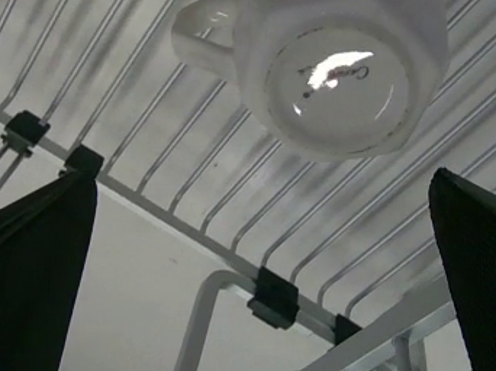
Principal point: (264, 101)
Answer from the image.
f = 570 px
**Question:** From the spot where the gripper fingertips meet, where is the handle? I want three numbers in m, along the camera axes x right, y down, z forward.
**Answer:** (-0.026, -0.057, 0.116)

